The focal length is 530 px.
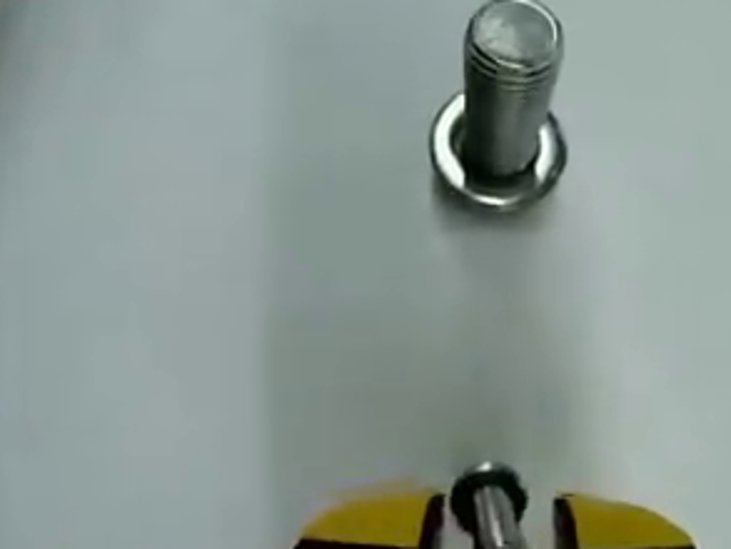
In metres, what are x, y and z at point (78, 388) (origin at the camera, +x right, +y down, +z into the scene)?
(-0.102, 0.038, 0.162)

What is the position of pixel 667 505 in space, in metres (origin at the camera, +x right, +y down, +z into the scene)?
(0.082, 0.067, 0.122)

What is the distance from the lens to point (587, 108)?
149mm

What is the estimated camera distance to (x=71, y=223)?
6.92 inches

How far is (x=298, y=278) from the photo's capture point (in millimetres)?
155

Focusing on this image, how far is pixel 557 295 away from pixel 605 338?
0.02 m

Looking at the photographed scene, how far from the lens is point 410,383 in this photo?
14.3 cm

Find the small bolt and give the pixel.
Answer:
(487, 520)

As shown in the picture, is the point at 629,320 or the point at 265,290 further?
the point at 265,290

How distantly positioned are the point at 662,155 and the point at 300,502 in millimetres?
151

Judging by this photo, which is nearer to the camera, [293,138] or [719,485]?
[719,485]

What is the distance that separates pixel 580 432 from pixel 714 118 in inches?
4.39

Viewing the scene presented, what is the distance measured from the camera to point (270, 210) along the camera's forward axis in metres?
0.16

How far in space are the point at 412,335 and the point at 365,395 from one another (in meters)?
0.02

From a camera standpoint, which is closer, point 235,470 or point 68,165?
point 235,470

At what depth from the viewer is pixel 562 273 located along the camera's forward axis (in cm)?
14.1

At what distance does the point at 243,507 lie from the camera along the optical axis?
14.4 cm

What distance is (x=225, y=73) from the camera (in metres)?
0.17
